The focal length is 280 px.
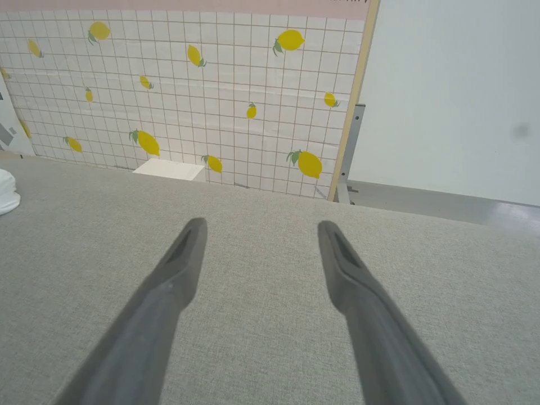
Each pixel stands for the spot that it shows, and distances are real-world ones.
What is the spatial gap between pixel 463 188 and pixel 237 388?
112.1 cm

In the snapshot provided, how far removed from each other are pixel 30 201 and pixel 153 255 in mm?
235

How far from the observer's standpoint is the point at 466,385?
217 millimetres

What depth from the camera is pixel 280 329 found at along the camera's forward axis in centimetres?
24.0

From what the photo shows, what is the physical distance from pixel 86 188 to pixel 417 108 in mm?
959

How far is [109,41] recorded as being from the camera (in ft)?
2.635

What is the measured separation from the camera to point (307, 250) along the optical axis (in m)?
0.328

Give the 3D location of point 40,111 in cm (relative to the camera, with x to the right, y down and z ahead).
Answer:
(-87.1, -34.7, 98.0)

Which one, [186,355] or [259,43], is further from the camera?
[259,43]

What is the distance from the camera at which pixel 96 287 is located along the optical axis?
0.257 m

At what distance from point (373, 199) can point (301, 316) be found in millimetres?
931

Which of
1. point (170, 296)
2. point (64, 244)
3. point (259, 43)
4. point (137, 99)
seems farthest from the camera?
point (137, 99)

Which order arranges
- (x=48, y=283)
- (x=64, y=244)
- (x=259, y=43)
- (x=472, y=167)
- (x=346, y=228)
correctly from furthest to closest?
(x=472, y=167), (x=259, y=43), (x=346, y=228), (x=64, y=244), (x=48, y=283)

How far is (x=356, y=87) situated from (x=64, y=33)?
2.982 ft

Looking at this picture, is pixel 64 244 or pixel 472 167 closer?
pixel 64 244

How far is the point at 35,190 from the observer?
39.5 cm

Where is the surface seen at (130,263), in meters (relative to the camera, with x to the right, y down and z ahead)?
(-0.148, 0.065, 0.285)

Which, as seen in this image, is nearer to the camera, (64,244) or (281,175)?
(64,244)

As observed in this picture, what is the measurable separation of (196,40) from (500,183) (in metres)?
1.115

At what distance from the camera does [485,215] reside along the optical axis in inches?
40.70

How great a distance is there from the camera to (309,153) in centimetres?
87.7

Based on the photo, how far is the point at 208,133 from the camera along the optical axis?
35.70 inches

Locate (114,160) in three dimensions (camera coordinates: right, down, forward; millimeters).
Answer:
(-601, -165, 1035)
